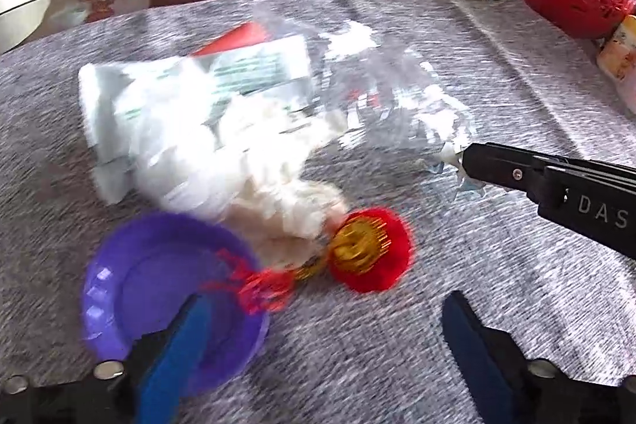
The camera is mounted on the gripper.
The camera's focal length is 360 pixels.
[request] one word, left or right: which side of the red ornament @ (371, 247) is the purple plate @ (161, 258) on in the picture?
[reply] left
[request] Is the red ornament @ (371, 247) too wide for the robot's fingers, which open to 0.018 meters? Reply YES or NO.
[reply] YES
